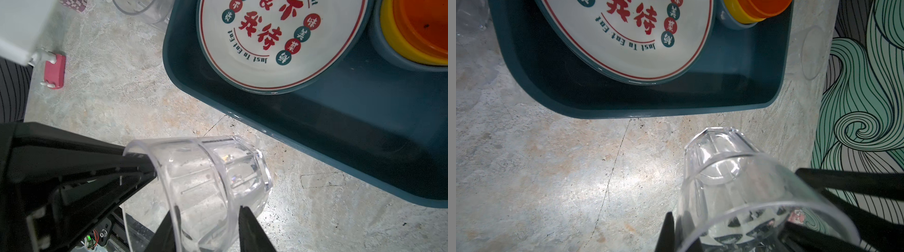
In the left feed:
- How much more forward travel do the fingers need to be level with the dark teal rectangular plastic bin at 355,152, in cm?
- I'd say 11.8 centimeters.
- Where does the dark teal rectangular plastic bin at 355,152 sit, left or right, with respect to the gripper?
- Pretty sure it's right.
